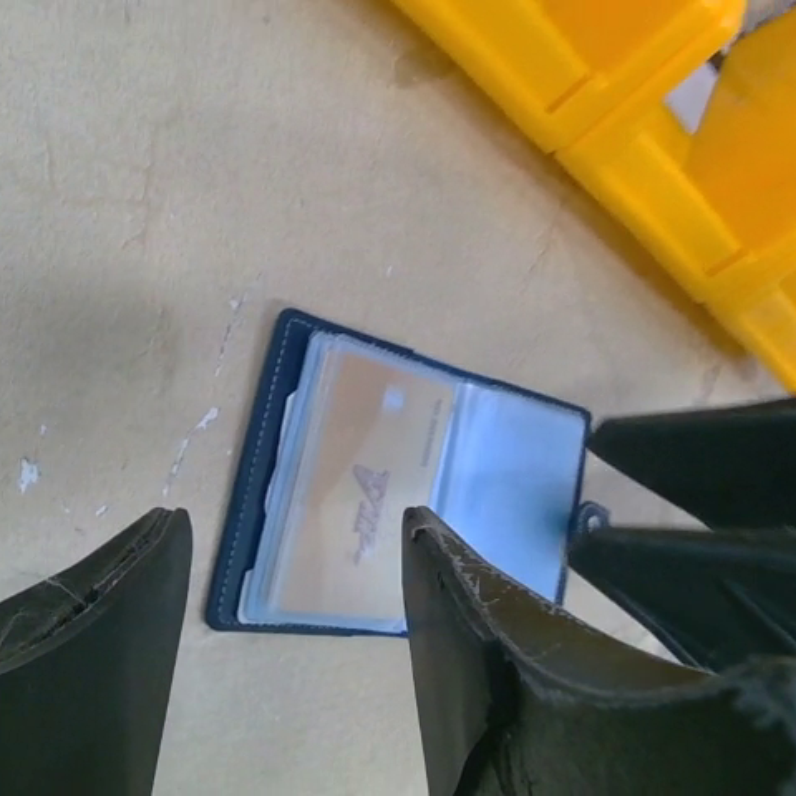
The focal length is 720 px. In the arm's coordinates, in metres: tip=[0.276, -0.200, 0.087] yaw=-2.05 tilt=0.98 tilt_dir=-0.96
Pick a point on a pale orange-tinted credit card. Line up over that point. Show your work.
Pale orange-tinted credit card: at (355, 490)
Spot straight below the gripper: (155, 487)
Error right in the image ≈ 0.073 m
Error up in the image ≈ -0.005 m
Image right, in the arm's axes = (cos(yaw), sin(yaw)) = (cos(-2.05), sin(-2.05)) = (-0.461, -0.887)
Image up, in the arm's axes = (-sin(yaw), cos(yaw)) = (0.887, -0.461)
Move = error right × image right + error up × image up = 0.073 × (-0.461, -0.887) + (-0.005) × (0.887, -0.461) = (-0.038, -0.062) m
New position = tip + move = (0.276, -0.200) + (-0.038, -0.062) = (0.238, -0.262) m
Length of the move = √((-0.038)² + (-0.062)²) = 0.073 m
Lined up before moving (within 0.02 m)? 0.073 ≥ 0.02, so no
